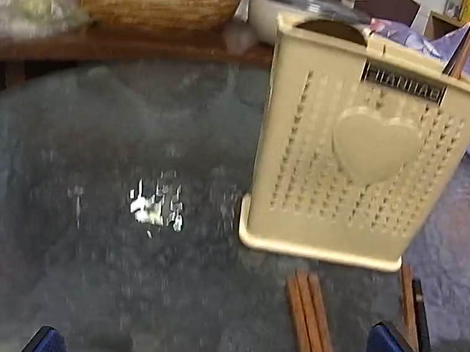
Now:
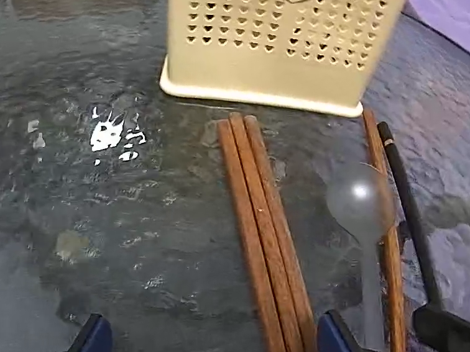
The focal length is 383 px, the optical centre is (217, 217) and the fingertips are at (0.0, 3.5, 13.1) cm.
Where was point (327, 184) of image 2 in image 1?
[368, 333]
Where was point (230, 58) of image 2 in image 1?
[301, 222]
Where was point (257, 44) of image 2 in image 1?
[325, 213]
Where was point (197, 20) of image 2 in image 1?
[280, 190]
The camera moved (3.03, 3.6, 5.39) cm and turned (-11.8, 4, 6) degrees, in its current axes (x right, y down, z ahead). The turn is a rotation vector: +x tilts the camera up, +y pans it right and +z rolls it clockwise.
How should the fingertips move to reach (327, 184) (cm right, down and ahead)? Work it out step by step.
Same point in image 1: (368, 333)
Lens distortion: too large to triangulate
Depth ≈ 19.3 cm
Right of the camera ≈ 5.7 cm
Down from the camera ≈ -1.8 cm
Offset = (right, down, depth) − fingertips = (5.7, -1.8, 19.3) − (0.0, 3.5, 13.1) = (5.7, -5.3, 6.2) cm
Would closing now pinch that exact spot? no
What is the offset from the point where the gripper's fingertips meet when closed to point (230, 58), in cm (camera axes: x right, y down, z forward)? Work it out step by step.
Same point in image 1: (301, 222)
Lens distortion: too large to triangulate
Depth ≈ 20.8 cm
Right of the camera ≈ 0.7 cm
Down from the camera ≈ -9.2 cm
Offset = (right, down, depth) − fingertips = (0.7, -9.2, 20.8) − (0.0, 3.5, 13.1) = (0.7, -12.7, 7.7) cm
Would closing now pinch that exact spot? no
